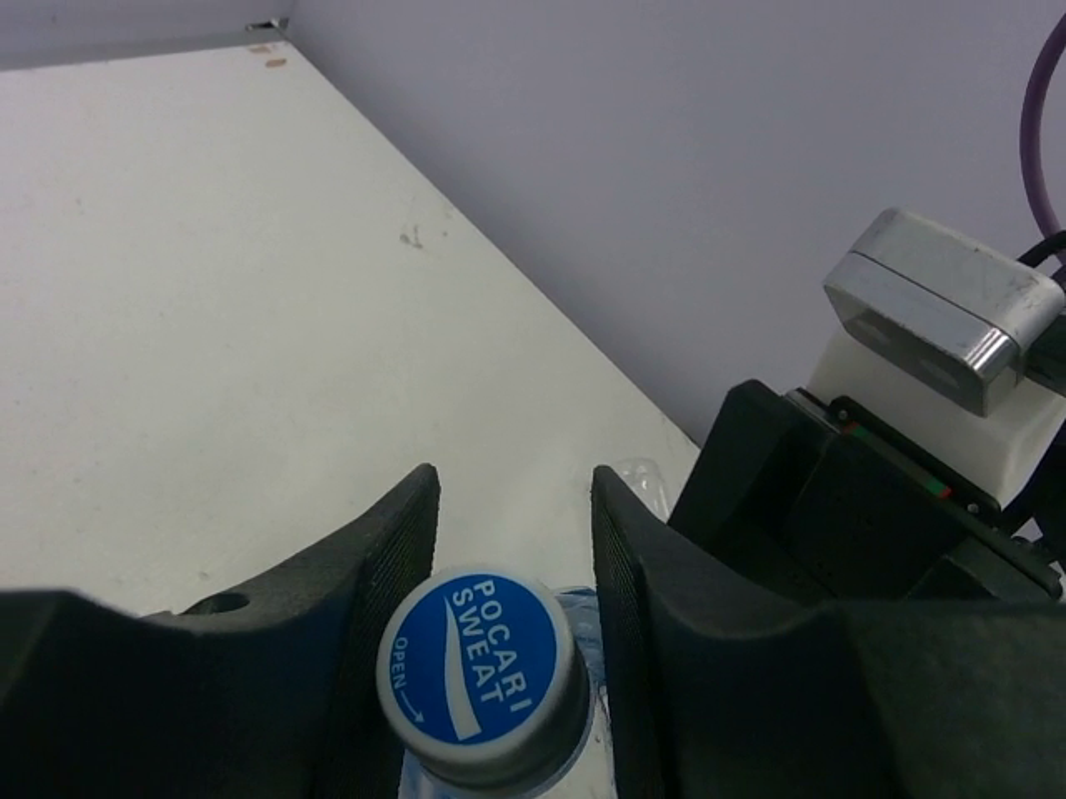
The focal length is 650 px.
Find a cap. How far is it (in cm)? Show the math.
Location: (483, 681)
Opposite edges: (387, 718), (575, 646)
Size in the image = √((575 − 387)² + (718 − 646)²) = 201 px
Real size ≈ 2.9 cm
Depth = focal length × real size ÷ size in the image = 650 × 2.9 ÷ 201 = 9.4 cm
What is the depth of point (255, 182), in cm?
54.7
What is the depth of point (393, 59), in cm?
70.0
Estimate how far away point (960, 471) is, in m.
0.167
